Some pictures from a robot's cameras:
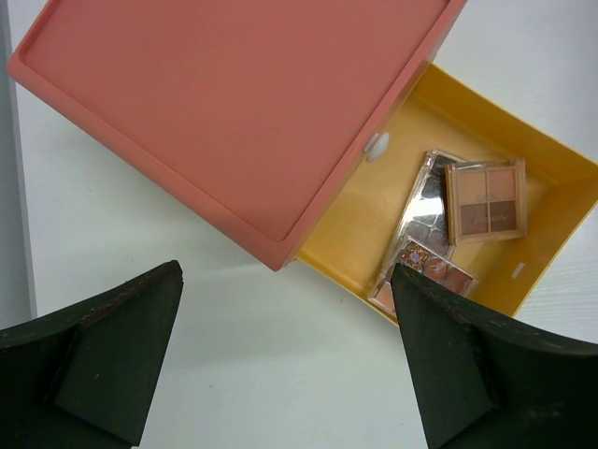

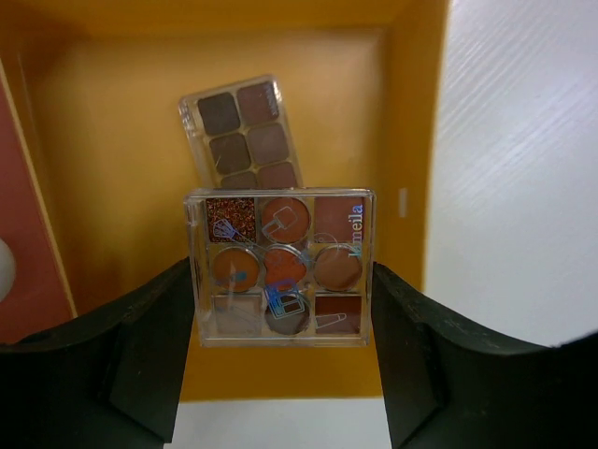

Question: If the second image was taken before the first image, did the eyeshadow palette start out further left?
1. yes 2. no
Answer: 1

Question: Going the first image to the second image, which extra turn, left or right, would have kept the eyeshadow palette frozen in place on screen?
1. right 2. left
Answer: 2

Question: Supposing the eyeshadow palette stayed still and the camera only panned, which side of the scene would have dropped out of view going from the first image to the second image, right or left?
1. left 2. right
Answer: 1

